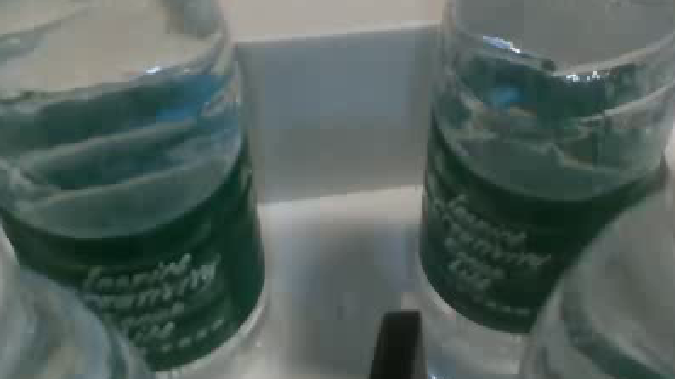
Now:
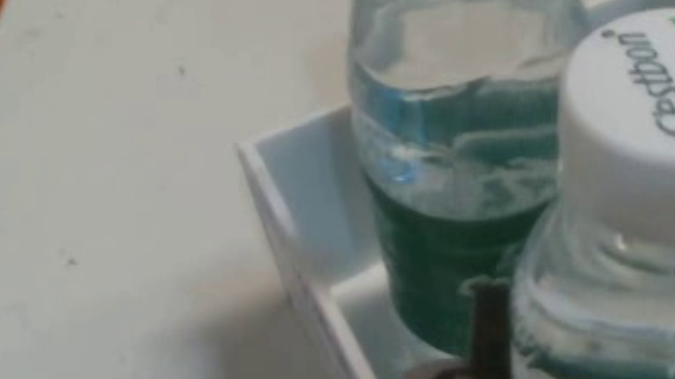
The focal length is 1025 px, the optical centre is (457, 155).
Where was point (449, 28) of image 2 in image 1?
[14, 30]
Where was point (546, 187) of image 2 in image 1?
[146, 221]
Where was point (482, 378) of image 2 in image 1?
on the gripper
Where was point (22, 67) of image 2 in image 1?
out of view
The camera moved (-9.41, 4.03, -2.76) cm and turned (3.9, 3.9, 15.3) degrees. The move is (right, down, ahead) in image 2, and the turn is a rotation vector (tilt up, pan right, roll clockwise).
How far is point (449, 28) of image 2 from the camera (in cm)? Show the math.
In image 1: (14, 30)
Lens distortion: small
With the camera's turn undone = (14, 30) rotated by (-3.9, -3.9, -15.3) degrees = (-78, 231)
Parallax in x = -78 − 449 = -527 px
Pixels from centre = -78 − 457 = -535 px
Depth = (focal length × move right − pixels from centre × move ahead) ÷ parallax = (1025 × (-9.41) − (-535) × (-2.76)) ÷ (-527) = (-9645.25 − 1476.6) ÷ (-527) = -11121.85 ÷ (-527) = 21.1 cm
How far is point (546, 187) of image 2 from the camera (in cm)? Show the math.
In image 1: (146, 221)
Lens distortion: small
With the camera's turn undone = (146, 221) rotated by (-3.9, -3.9, -15.3) degrees = (105, 385)
Parallax in x = 105 − 546 = -441 px
Pixels from centre = 105 − 457 = -352 px
Depth = (focal length × move right − pixels from centre × move ahead) ÷ parallax = (1025 × (-9.41) − (-352) × (-2.76)) ÷ (-441) = (-9645.25 − 971.52) ÷ (-441) = -10616.77 ÷ (-441) = 24.1 cm
